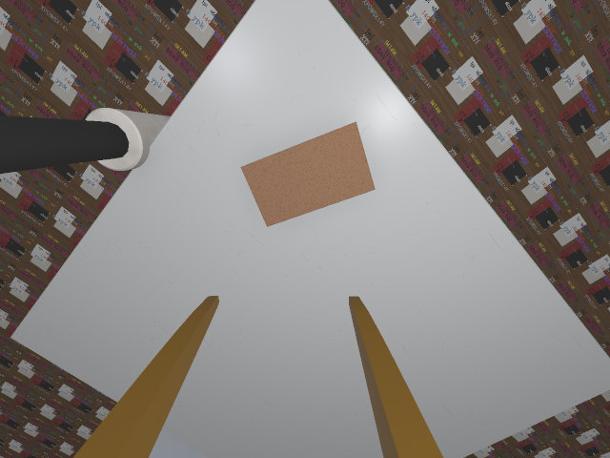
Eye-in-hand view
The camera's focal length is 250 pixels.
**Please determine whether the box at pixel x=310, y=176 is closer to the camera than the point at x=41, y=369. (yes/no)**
yes

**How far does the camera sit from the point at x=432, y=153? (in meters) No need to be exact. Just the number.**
0.38

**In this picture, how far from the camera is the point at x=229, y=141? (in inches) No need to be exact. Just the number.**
15

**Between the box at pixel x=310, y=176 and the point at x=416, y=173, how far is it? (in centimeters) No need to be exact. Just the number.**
17

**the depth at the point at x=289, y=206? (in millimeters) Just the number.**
391

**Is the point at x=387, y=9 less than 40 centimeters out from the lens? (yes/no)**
no

